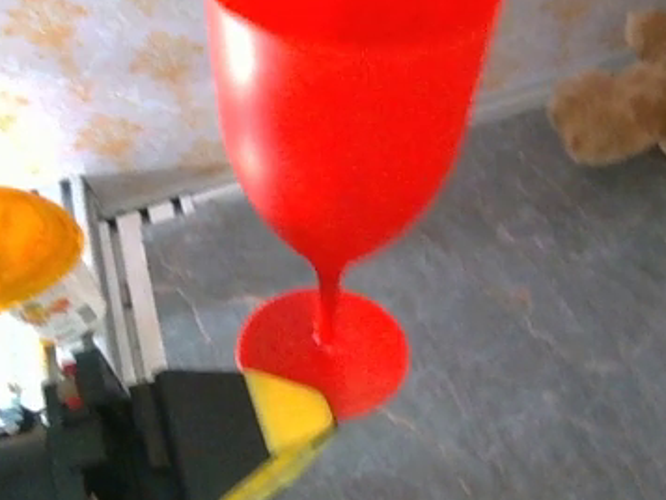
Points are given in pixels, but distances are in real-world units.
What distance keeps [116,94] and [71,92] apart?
3.4 centimetres

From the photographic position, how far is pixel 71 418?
9.55 inches

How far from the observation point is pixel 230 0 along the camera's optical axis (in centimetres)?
22.0

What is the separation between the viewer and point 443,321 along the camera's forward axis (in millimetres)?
541

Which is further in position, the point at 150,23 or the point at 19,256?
the point at 150,23

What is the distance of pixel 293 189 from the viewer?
0.743 feet

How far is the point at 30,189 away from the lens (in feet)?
2.158

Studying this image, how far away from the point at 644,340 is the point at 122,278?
0.411m

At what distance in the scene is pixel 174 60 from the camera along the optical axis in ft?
1.942

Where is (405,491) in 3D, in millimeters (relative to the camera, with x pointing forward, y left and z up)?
(477, -48, -161)

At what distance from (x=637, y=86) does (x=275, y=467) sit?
40.5 cm

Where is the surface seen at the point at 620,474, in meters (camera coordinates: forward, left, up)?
(0.465, -0.188, -0.147)

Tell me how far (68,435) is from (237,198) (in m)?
0.401

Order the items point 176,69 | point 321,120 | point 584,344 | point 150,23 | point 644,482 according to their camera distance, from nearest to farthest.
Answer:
point 321,120, point 644,482, point 584,344, point 150,23, point 176,69

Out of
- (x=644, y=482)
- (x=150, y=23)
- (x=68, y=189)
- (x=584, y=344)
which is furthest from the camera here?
(x=68, y=189)

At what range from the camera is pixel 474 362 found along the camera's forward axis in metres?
0.520

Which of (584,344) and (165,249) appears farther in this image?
(165,249)

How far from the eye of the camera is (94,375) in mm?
254

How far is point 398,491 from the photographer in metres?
0.477

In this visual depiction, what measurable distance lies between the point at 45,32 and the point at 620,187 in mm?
455

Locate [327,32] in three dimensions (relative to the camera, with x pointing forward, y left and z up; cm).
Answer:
(24.8, 0.2, 7.2)

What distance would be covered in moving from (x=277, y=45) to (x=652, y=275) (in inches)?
17.33

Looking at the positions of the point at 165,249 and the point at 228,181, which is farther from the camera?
the point at 228,181
